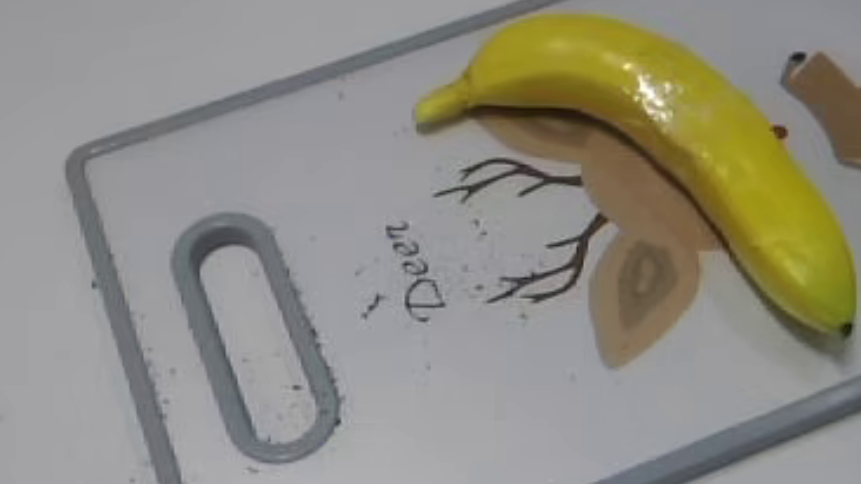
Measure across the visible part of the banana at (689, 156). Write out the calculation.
True size ≈ 15.0 cm
Endpoints: (480, 49), (844, 236)
Size in pixels = √((844 - 480)² + (236 - 49)²) = 409 px
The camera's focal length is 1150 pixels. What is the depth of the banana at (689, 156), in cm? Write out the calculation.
Distance from the camera = focal length · true size / size in pixels = 1150 · 15.0 / 409 = 42.2 cm
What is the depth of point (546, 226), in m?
0.43
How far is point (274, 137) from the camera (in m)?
0.46
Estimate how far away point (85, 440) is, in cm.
41.1
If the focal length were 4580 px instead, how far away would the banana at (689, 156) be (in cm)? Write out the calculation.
Distance from the camera = focal length · true size / size in pixels = 4580 · 15.0 / 409 = 168.0 cm
